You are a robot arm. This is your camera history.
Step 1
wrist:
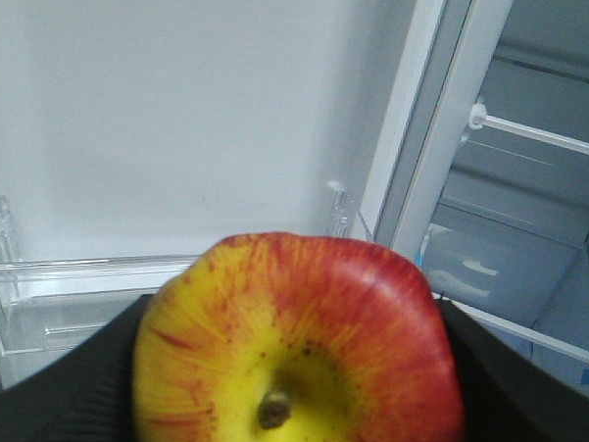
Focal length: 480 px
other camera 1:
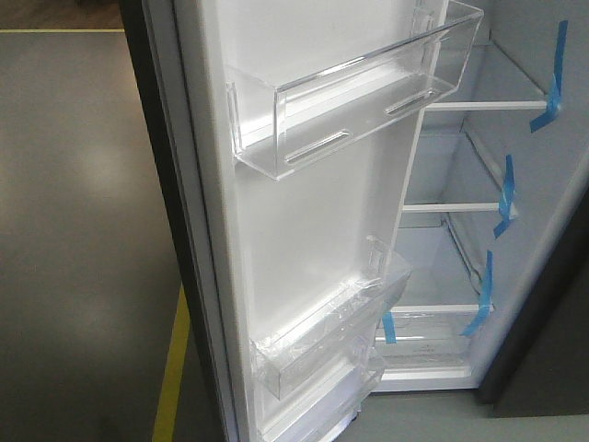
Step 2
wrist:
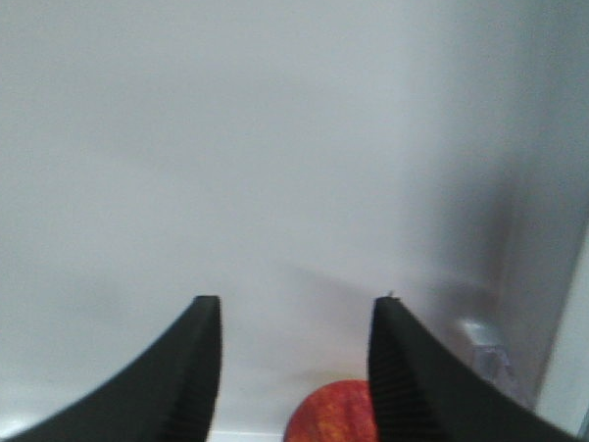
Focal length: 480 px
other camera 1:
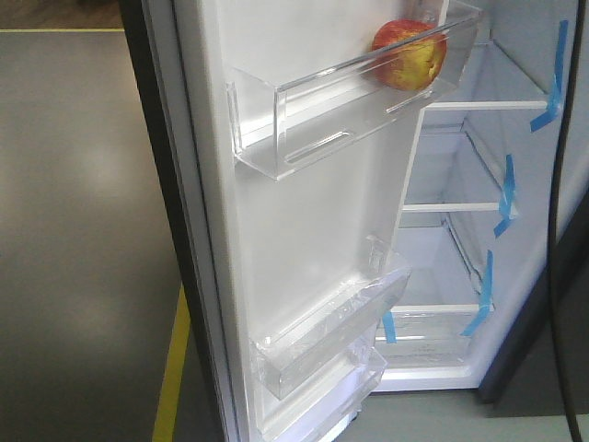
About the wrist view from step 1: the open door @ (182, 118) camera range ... 37 centimetres
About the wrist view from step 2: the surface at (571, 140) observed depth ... 16 centimetres
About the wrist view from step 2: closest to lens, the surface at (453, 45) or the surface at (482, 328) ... the surface at (453, 45)
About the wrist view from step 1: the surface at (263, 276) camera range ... 9 centimetres
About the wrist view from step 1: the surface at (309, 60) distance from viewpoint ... 37 centimetres
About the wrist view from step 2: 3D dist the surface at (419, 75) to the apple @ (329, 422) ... 14 centimetres
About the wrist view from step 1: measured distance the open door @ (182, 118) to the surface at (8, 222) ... 15 centimetres
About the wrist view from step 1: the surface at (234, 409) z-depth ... 7 centimetres
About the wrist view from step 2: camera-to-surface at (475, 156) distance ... 19 centimetres
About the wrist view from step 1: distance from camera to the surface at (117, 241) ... 42 centimetres
